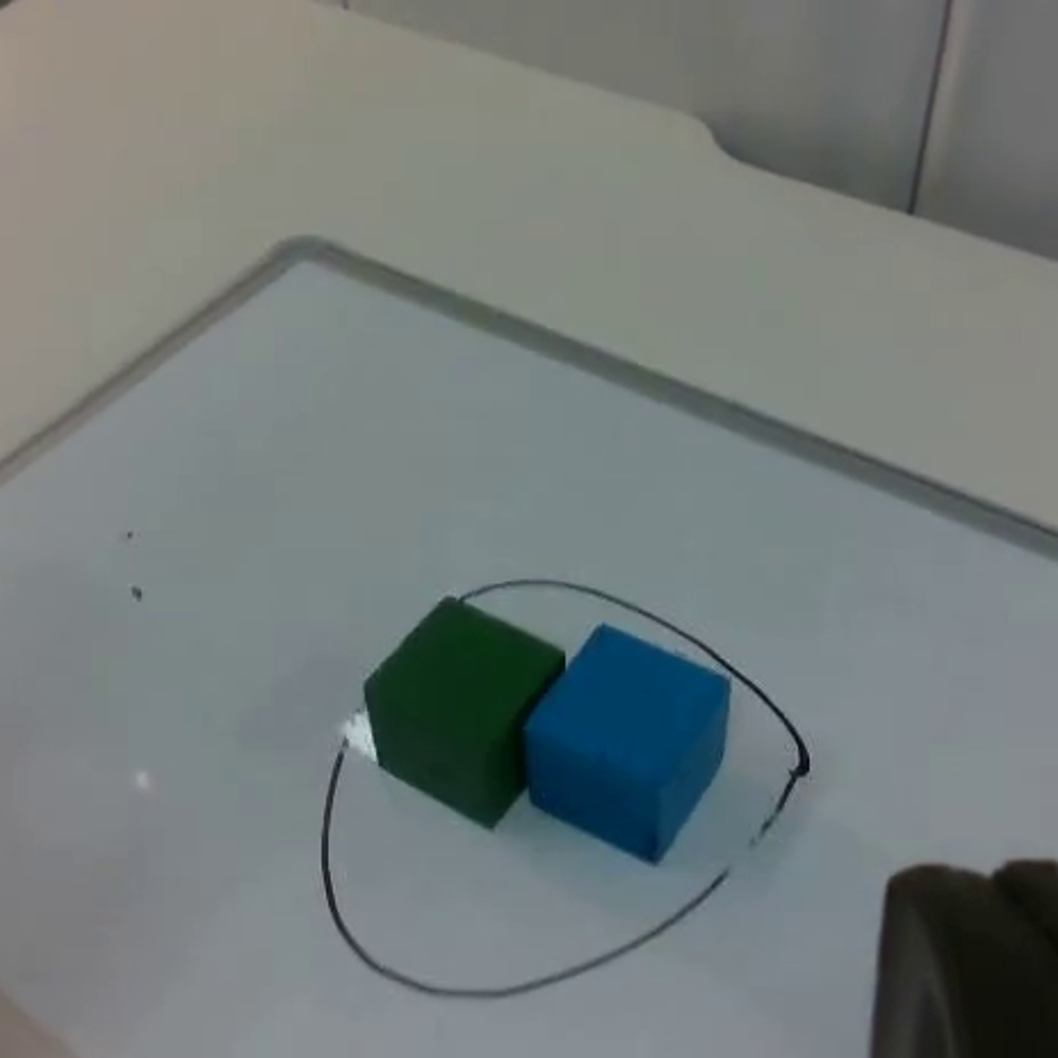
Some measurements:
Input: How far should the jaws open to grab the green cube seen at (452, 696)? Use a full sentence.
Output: Side to side, the width of the green cube seen at (452, 696) is about 5.4cm.
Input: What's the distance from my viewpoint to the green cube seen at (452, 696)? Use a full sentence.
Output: The camera's distance to the green cube seen at (452, 696) comes out to 45.3cm.
